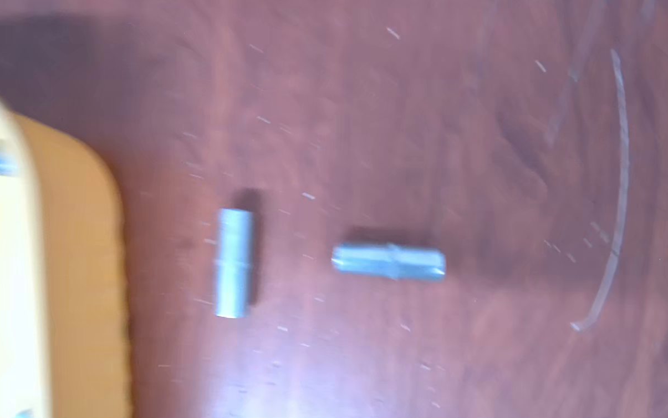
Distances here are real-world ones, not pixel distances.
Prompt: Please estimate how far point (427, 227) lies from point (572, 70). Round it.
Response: 0.09 m.

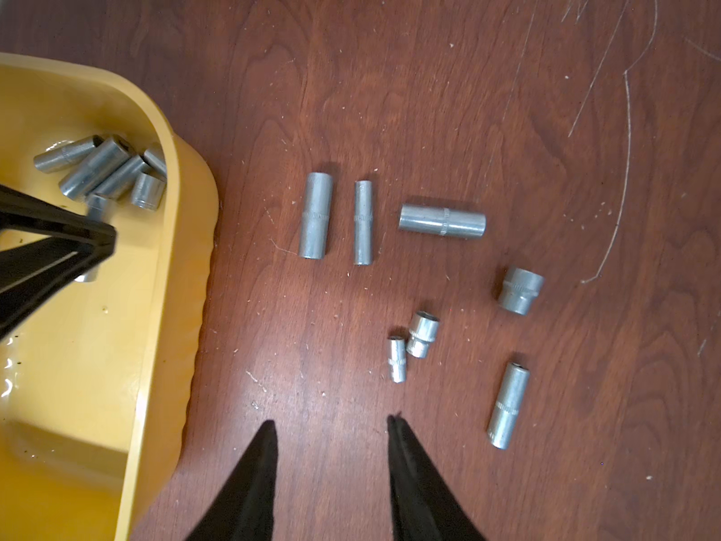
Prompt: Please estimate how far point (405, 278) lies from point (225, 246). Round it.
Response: 0.12 m.

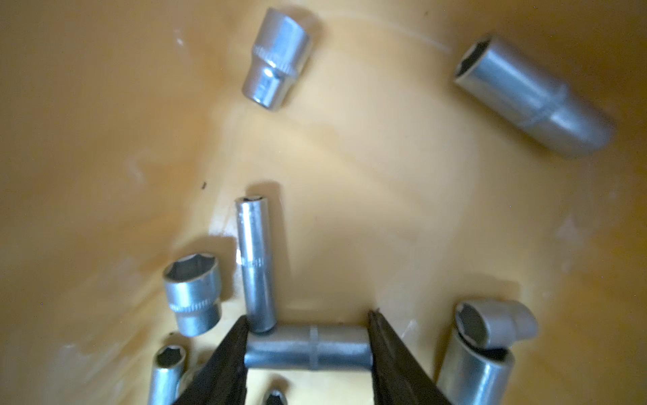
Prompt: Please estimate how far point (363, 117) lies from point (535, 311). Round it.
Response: 0.10 m.

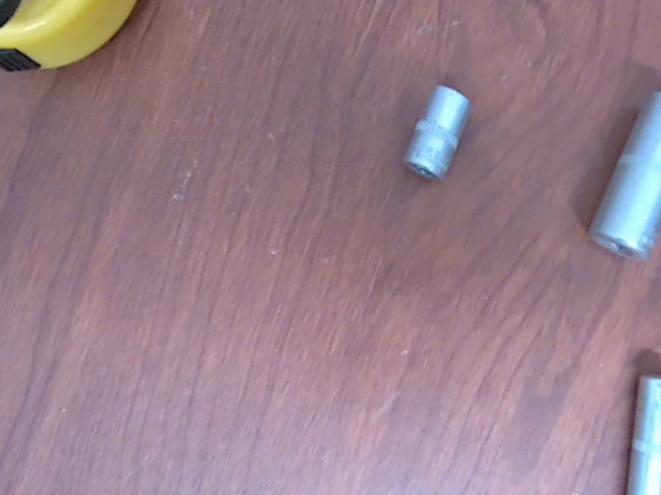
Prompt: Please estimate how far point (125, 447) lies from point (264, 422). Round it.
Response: 0.04 m.

